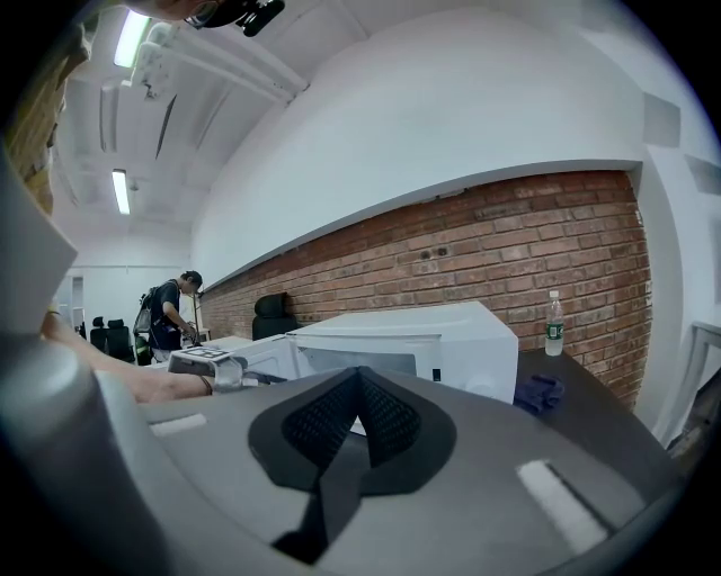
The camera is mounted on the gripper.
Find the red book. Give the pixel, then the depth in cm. The camera can't see the red book from here.
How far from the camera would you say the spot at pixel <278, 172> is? Estimated at 101.6 centimetres.
